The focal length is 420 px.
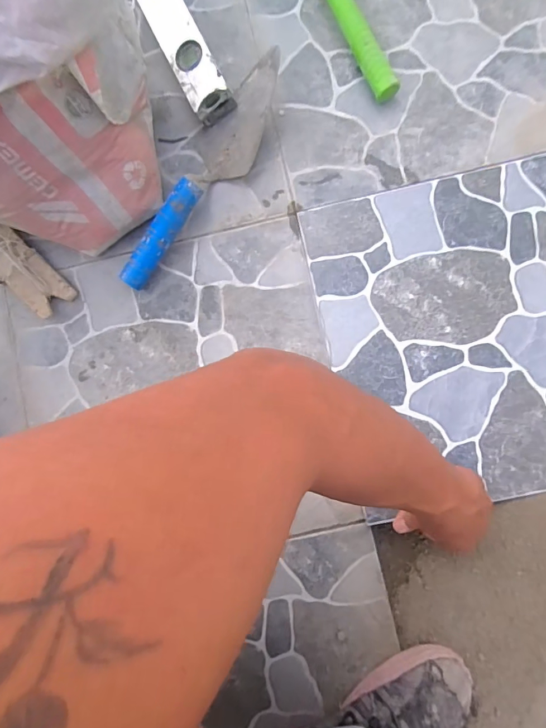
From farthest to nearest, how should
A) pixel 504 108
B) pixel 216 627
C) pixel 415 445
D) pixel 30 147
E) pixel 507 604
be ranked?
1. pixel 504 108
2. pixel 507 604
3. pixel 30 147
4. pixel 415 445
5. pixel 216 627

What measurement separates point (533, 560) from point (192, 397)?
0.498 metres

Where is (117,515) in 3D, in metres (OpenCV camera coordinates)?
(-0.040, 0.039, 0.109)

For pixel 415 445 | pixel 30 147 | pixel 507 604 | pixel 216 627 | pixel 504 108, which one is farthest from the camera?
pixel 504 108

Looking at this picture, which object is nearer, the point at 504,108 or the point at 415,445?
the point at 415,445

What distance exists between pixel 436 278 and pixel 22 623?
0.527 metres

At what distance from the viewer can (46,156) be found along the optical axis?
1.443 ft

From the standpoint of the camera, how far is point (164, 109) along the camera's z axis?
0.567 meters

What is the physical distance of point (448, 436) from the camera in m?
0.504

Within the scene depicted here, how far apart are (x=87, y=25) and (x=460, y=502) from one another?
52.9cm

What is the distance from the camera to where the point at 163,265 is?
21.58 inches

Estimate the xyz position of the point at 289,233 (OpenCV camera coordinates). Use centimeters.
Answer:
(2.1, -16.9, 54.3)

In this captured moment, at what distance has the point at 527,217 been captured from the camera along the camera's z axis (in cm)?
51.5

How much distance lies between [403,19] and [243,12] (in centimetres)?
21.6

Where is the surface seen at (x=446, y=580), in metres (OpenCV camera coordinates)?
(0.211, 0.264, 0.510)

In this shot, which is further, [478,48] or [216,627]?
[478,48]

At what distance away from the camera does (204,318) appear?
54.0 cm

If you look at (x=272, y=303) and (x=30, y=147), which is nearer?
(x=30, y=147)

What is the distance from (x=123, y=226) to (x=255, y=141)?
19.7cm

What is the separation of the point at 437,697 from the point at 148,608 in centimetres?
51.0

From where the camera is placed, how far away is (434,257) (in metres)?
0.522

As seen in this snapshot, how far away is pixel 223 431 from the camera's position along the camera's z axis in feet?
0.503

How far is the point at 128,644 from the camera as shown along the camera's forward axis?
97 millimetres
